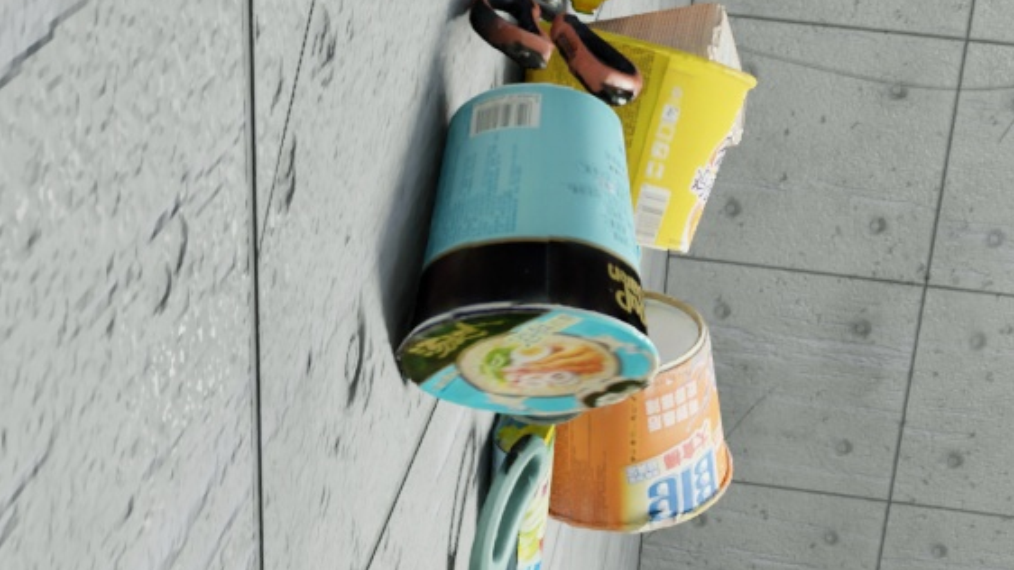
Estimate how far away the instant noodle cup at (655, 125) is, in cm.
95.5
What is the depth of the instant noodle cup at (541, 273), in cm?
72.1
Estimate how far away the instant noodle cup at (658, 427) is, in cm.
111.5
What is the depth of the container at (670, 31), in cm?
111.7
